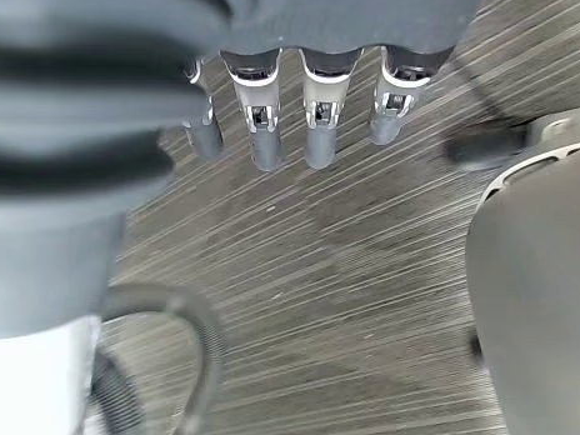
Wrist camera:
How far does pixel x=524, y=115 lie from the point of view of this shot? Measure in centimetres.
~54.6 cm.

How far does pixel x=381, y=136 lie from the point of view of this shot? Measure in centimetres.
~18.0 cm.

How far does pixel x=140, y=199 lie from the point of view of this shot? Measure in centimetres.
~6.5 cm.

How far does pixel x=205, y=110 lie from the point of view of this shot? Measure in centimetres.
~7.5 cm.

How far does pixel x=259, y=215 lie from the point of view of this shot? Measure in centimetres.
~75.0 cm.

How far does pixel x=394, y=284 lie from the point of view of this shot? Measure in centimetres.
~66.9 cm.

